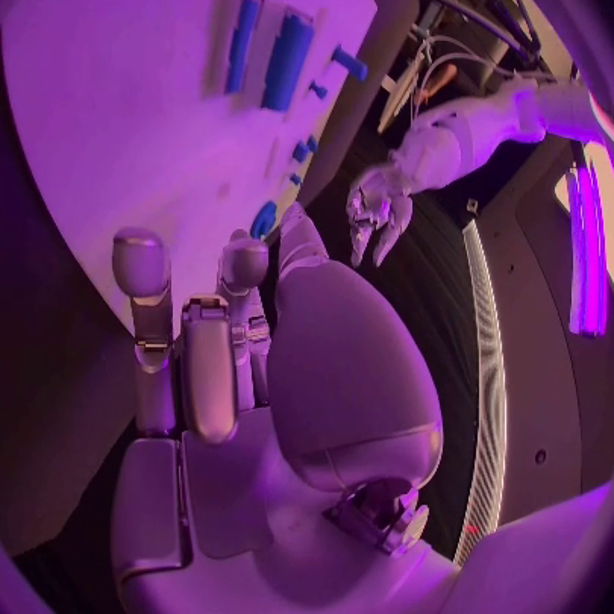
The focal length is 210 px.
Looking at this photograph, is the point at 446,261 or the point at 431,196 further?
the point at 431,196

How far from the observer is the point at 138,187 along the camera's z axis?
0.088m

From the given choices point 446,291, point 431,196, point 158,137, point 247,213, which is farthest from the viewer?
point 431,196

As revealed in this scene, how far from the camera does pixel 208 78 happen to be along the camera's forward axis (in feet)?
0.269

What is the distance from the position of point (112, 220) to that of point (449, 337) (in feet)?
5.869

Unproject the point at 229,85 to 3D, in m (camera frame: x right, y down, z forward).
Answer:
(-0.046, -0.111, 0.091)

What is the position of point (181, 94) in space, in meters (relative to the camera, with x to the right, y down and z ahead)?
(-0.069, -0.095, 0.075)

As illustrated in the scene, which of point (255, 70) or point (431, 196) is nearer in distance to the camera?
point (255, 70)

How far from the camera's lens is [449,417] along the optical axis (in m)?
1.118

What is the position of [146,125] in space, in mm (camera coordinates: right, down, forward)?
(-84, -76, 68)

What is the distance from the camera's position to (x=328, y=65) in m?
0.172

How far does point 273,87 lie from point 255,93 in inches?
0.55

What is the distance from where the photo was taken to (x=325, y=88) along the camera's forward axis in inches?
6.83

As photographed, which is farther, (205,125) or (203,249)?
(203,249)

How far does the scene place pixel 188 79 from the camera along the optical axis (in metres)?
0.072

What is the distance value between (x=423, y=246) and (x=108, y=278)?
75.39 inches

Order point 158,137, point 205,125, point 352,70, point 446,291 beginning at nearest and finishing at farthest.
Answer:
point 158,137 < point 205,125 < point 352,70 < point 446,291

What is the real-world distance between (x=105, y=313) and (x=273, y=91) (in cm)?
19.8

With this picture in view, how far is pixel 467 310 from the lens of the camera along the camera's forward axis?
5.658ft

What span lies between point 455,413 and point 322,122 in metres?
1.591

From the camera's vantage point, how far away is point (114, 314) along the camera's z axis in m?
0.130

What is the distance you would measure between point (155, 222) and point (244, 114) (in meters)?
0.102

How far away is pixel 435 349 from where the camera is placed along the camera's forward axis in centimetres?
122.7
